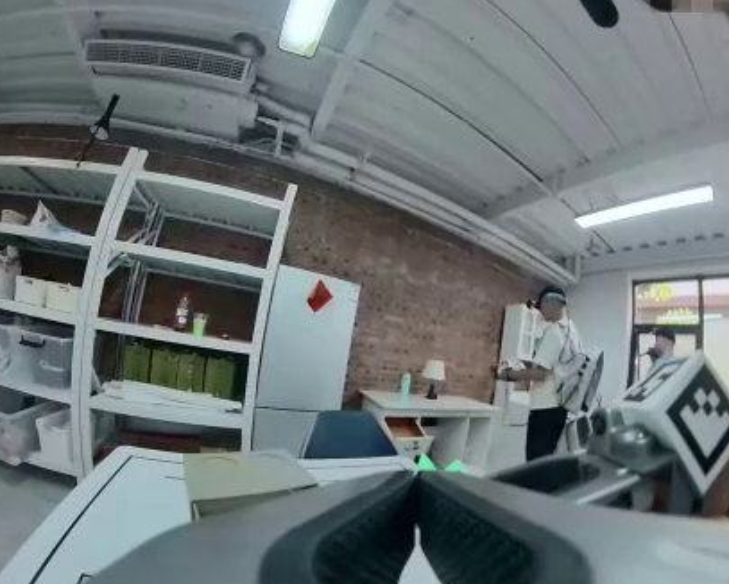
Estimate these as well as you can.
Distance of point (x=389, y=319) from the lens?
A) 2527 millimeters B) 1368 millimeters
A)
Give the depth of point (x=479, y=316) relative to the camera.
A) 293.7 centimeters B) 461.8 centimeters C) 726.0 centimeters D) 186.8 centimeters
A)
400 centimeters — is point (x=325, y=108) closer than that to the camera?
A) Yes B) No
A)
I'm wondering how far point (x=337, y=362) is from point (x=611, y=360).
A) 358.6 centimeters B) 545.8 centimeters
A)
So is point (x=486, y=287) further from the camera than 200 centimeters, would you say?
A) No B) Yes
B)
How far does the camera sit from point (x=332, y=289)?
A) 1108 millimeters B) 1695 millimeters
B)
